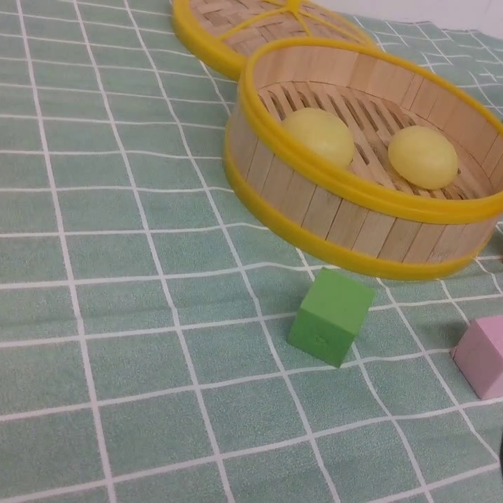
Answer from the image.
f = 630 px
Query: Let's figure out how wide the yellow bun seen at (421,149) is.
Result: 5.5 centimeters
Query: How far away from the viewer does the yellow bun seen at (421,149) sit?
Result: 46.3 centimeters
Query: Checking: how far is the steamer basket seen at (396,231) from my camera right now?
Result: 39.7 centimeters
